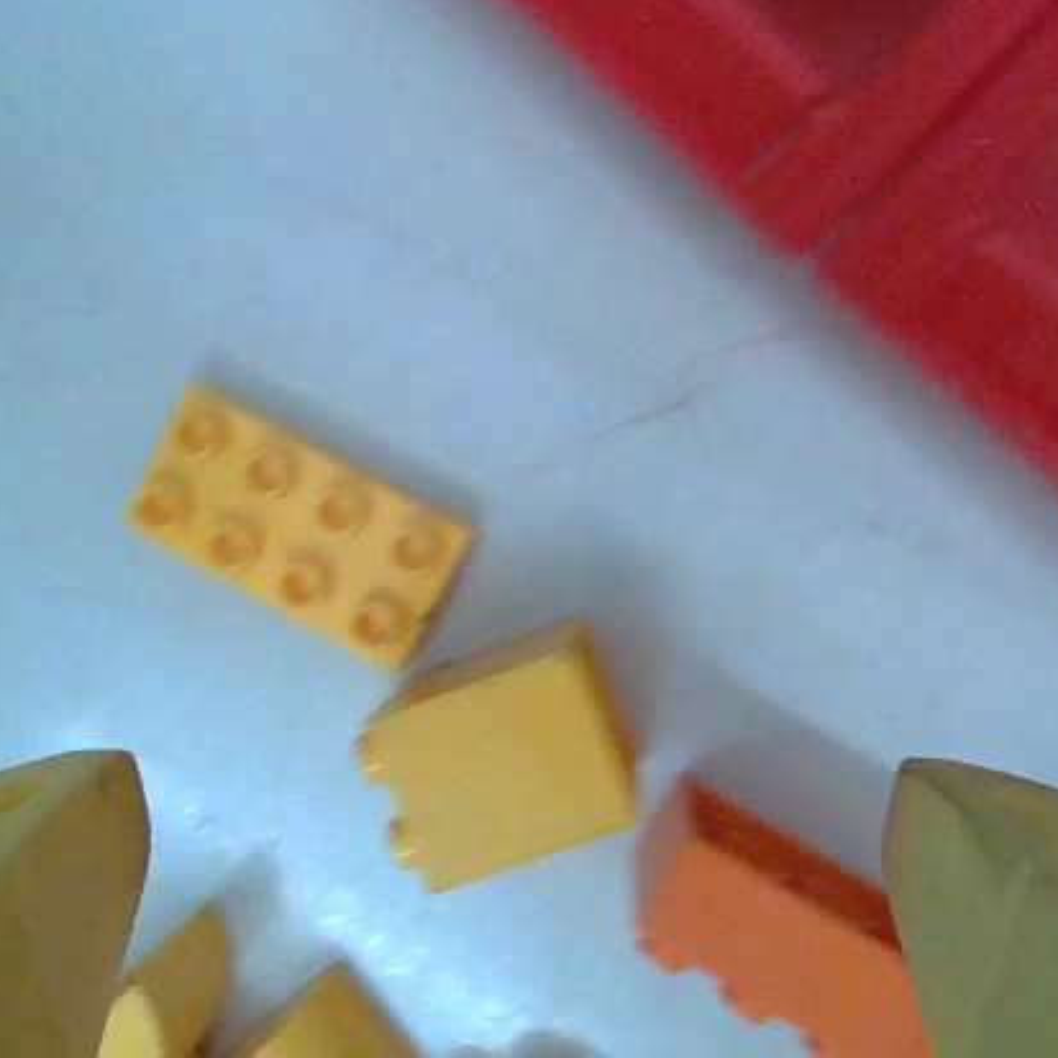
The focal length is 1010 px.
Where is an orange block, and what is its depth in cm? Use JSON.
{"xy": [744, 903], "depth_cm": 16.4}
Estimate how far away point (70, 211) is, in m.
0.211
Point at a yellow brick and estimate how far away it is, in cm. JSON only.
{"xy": [242, 495], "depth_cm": 19.6}
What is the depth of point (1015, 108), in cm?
12.9
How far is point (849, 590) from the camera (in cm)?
19.2
